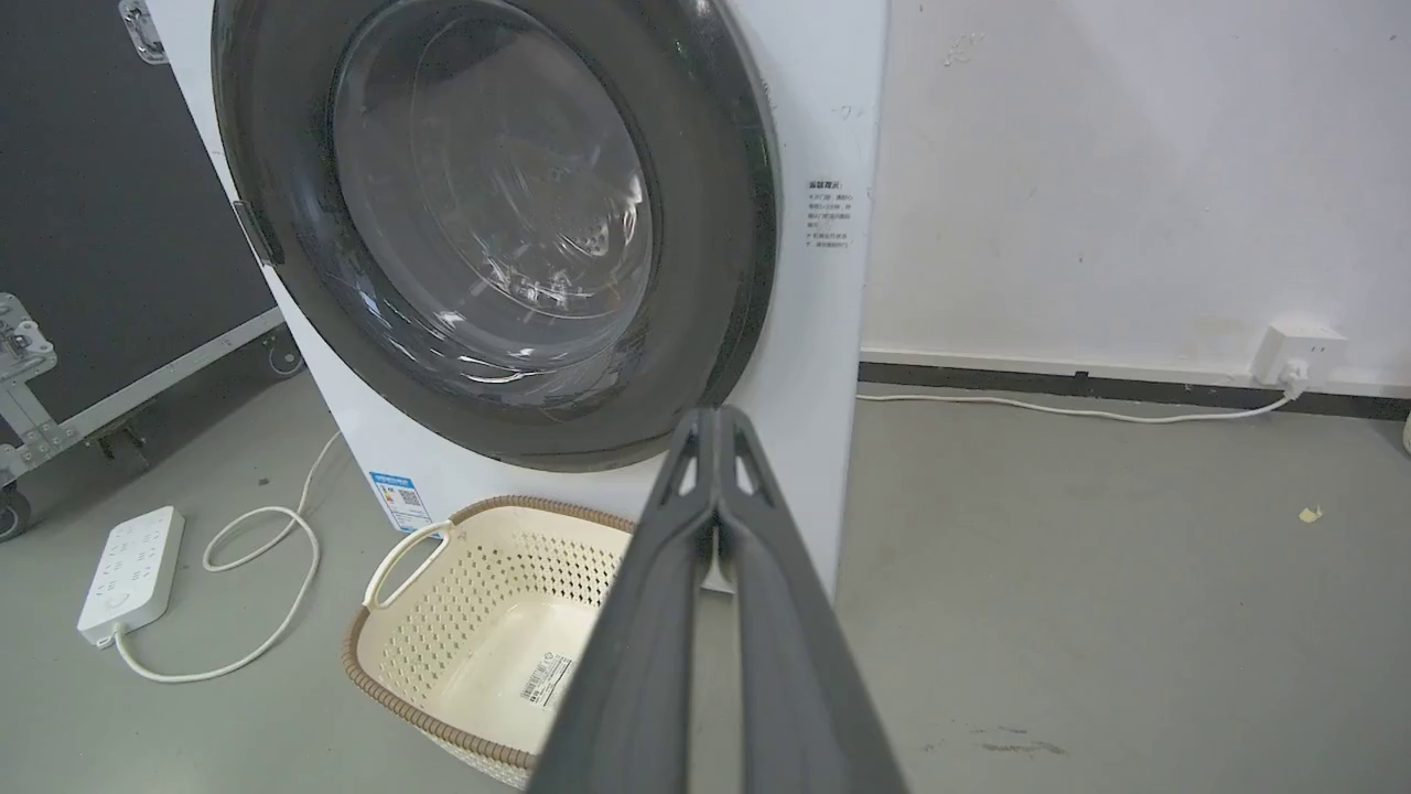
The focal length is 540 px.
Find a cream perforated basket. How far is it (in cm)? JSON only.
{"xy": [463, 648], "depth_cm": 61.6}
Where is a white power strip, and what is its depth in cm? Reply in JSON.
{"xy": [129, 591], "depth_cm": 70.3}
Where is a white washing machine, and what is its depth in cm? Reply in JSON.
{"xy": [546, 180], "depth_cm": 45.2}
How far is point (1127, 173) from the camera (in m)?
0.75
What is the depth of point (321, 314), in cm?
51.7
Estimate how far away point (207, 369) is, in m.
1.29
